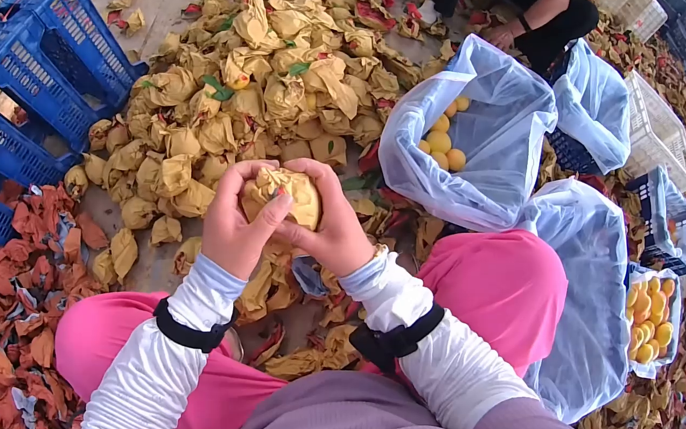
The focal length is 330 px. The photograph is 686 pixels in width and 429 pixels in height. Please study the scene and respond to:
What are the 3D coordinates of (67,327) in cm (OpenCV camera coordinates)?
(-31.4, 13.0, 26.7)

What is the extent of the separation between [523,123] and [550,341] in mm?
621

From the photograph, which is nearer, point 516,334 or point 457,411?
point 457,411

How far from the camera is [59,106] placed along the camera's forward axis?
0.615 metres

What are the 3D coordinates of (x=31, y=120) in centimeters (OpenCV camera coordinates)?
(-108.3, -37.1, 74.9)

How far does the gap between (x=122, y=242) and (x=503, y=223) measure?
0.872m

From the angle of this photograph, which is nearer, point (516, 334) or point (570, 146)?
point (516, 334)

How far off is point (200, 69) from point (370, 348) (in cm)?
70.4

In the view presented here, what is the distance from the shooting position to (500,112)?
2.878 ft

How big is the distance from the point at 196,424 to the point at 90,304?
0.657 feet

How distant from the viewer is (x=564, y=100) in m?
0.755

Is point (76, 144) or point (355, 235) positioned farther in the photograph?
point (76, 144)

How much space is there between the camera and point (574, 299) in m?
0.652

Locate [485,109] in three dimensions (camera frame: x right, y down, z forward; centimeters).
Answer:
(44.3, -31.7, 91.0)

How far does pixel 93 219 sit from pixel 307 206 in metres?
0.784

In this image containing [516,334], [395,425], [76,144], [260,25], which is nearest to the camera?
[395,425]

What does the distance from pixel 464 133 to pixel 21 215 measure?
129.5cm

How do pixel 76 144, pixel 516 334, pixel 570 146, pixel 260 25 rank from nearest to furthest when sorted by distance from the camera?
1. pixel 516 334
2. pixel 260 25
3. pixel 76 144
4. pixel 570 146

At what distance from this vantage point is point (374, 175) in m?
0.868

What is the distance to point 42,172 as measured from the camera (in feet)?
2.123

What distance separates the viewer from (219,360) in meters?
0.426

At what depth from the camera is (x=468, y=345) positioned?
333 mm

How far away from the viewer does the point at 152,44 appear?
94.9 centimetres
